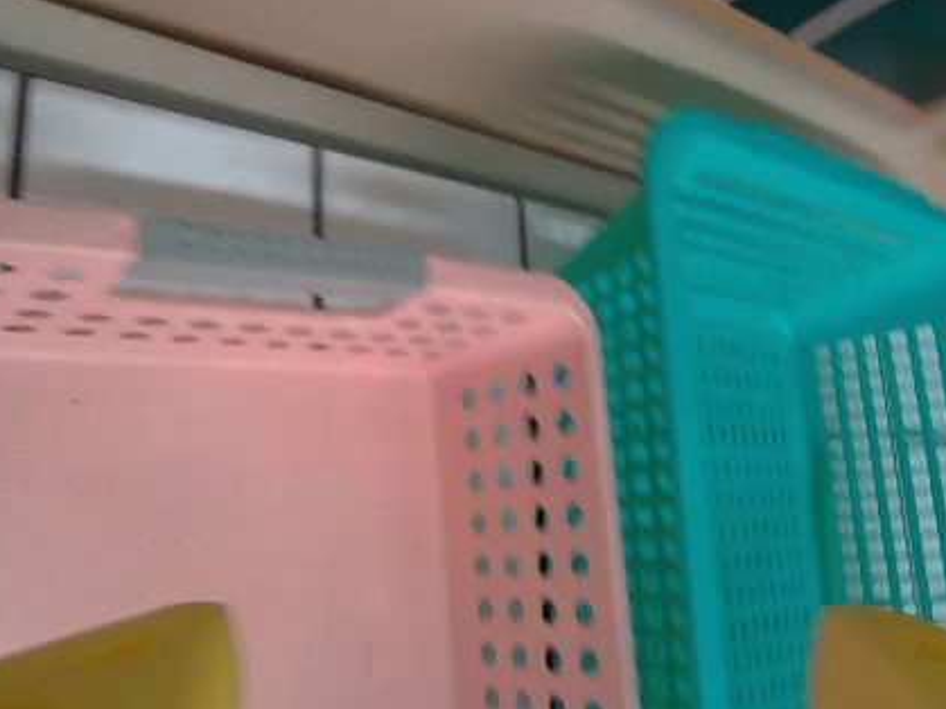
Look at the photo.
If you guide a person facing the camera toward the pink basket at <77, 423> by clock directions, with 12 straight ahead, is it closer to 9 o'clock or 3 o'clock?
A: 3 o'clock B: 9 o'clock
A

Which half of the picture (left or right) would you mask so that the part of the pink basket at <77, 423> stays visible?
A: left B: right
B

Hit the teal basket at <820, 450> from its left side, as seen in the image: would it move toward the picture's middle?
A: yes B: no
B

